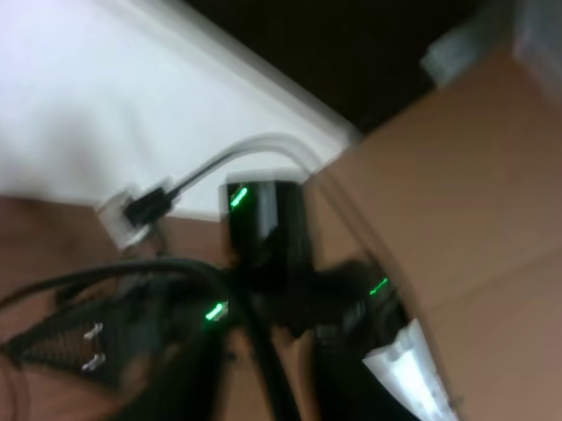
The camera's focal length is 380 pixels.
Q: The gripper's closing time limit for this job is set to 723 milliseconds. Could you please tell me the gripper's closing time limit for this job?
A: The gripper's closing time limit is 723 milliseconds.
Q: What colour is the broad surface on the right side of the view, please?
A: Brown or tan
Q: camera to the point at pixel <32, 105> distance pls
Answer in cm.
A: 44.8 cm
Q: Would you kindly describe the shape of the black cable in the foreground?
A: It is long and thin, and it bends in a curved arch.
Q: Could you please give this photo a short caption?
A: Blurry cables and dark objects with green marks
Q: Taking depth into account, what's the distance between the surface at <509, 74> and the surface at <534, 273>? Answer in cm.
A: 39.7 cm
